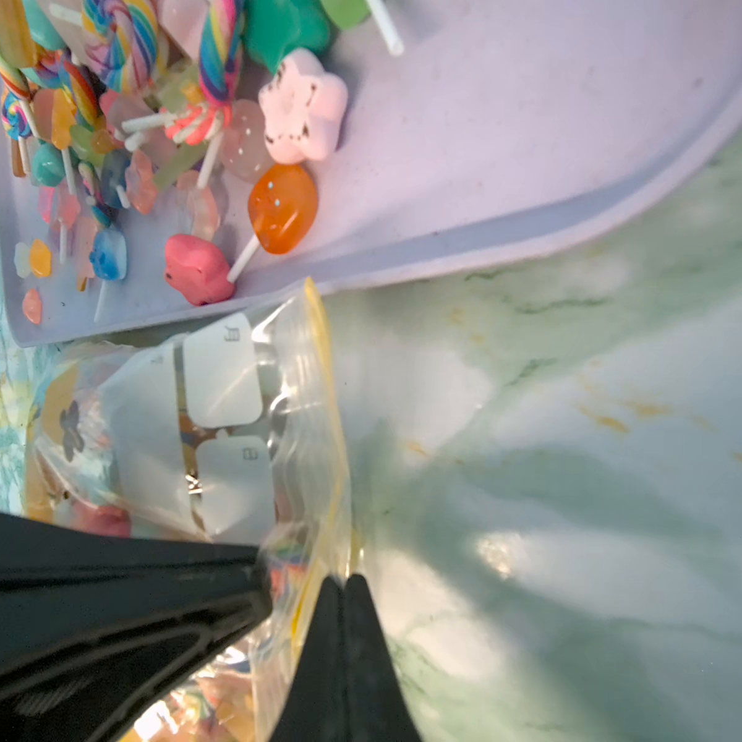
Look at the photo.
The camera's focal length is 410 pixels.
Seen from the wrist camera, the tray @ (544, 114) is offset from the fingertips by 1.6 inches right.
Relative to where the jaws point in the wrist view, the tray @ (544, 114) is 3.6 inches up.
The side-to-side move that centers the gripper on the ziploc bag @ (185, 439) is 1.6 inches left.
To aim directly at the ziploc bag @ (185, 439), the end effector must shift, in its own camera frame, up.
